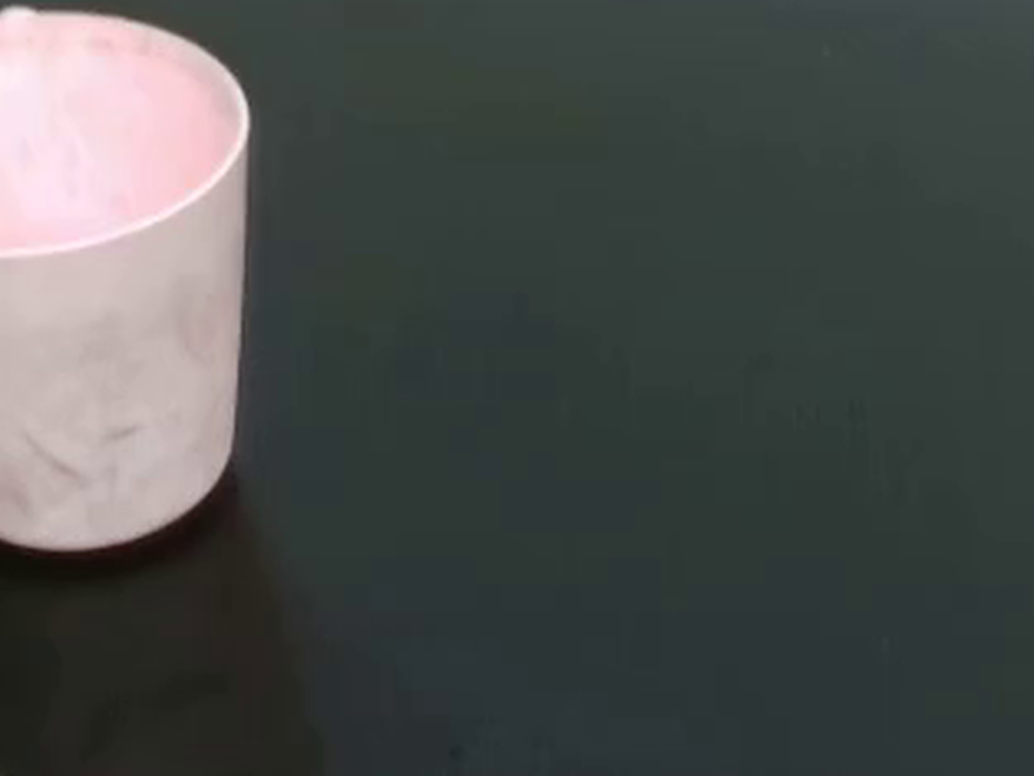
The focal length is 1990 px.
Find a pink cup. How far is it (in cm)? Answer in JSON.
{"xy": [47, 282], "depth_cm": 37.0}
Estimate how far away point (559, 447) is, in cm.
46.3
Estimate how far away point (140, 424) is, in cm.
40.9
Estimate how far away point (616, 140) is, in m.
0.56
